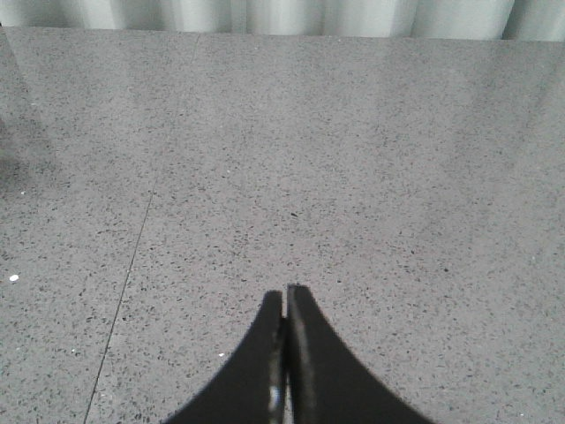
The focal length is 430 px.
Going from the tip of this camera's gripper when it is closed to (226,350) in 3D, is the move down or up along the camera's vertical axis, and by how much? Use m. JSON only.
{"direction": "down", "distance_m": 0.063}

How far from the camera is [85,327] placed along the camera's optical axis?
0.29 metres

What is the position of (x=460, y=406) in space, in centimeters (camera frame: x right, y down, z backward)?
(10.7, 12.1, -25.9)

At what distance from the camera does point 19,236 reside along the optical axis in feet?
1.12

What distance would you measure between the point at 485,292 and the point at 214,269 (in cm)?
19.8

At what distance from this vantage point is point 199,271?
0.32 m

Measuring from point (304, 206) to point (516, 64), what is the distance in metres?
0.41

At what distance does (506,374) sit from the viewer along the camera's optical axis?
0.900ft

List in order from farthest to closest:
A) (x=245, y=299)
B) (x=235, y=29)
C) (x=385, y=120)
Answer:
(x=235, y=29) > (x=385, y=120) > (x=245, y=299)

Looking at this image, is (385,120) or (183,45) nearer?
(385,120)

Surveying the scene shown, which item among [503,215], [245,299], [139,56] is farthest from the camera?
[139,56]

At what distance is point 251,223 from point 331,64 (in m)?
0.30

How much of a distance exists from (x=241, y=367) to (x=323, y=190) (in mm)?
321

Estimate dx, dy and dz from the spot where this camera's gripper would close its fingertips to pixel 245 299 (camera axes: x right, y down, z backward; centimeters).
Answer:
(-2.7, 3.7, -18.9)

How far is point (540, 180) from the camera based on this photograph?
41.4 centimetres

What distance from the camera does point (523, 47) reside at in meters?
0.63

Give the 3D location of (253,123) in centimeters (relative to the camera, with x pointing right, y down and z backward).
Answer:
(-2.8, -8.4, -46.7)

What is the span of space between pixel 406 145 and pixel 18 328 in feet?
1.21

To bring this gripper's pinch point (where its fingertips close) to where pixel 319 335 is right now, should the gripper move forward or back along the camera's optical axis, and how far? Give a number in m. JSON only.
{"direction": "back", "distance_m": 0.029}

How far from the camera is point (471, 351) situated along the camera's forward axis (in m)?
0.28

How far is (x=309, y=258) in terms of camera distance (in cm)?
33.5

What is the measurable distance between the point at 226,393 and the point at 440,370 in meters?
0.24

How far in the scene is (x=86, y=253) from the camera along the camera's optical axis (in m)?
0.33

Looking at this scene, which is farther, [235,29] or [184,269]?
[235,29]

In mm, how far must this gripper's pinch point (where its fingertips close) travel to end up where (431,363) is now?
199

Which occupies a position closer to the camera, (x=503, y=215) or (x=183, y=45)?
(x=503, y=215)

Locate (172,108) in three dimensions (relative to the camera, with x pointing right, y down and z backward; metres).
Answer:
(-0.119, -0.104, -0.483)
